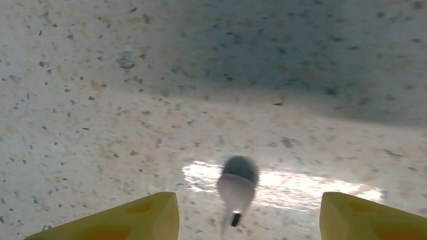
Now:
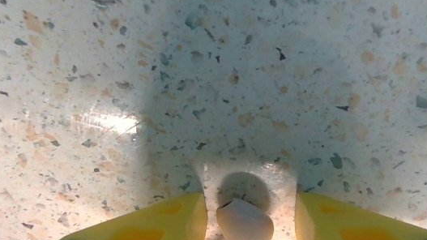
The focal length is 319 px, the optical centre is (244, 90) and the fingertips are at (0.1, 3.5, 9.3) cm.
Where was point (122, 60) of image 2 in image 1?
[143, 98]
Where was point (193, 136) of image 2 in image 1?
[192, 139]
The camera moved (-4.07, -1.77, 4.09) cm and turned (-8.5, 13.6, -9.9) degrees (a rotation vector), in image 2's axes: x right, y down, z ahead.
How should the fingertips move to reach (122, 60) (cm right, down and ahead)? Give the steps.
In image 1: (143, 98)
Lens distortion: small
Corrected for the turn = (143, 98) rotated by (8.5, -13.6, 9.9) degrees = (54, 22)
Parallax in x = 54 − 122 = -68 px
Pixels from centre = 54 − 244 = -190 px
Depth = (focal length × move right − pixels from centre × move ahead) / parallax = (319 × (-4.07) − (-190) × 4.09) / (-68) = (-1298.33 − (-777.1)) / (-68) = -521.23 / (-68) = 7.7 cm
Right of the camera = (x − centre x) × depth / focal length = (122 − 244) × 7.7 / 319 = -2.9 cm
Down from the camera = (y − centre y) × depth / focal length = (60 − 90) × 7.7 / 319 = -0.7 cm
From the fingertips = (right, down, depth) − fingertips = (-2.9, -0.7, 7.7) − (0.1, 3.5, 9.3) = (-3.0, -4.2, -1.6) cm
Between the fingers? no
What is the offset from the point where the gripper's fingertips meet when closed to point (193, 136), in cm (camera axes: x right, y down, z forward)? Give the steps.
In image 1: (192, 139)
Lens distortion: small
Corrected for the turn = (192, 139) rotated by (8.5, -13.6, 9.9) degrees = (107, 76)
Parallax in x = 107 − 193 = -86 px
Pixels from centre = 107 − 244 = -137 px
Depth = (focal length × move right − pixels from centre × move ahead) / parallax = (319 × (-4.07) − (-137) × 4.09) / (-86) = (-1298.33 − (-560.33)) / (-86) = -738 / (-86) = 8.6 cm
Right of the camera = (x − centre x) × depth / focal length = (193 − 244) × 8.6 / 319 = -1.4 cm
Down from the camera = (y − centre y) × depth / focal length = (136 − 90) × 8.6 / 319 = 1.2 cm
From the fingertips = (right, down, depth) − fingertips = (-1.4, 1.2, 8.6) − (0.1, 3.5, 9.3) = (-1.5, -2.3, -0.7) cm
Between the fingers? no
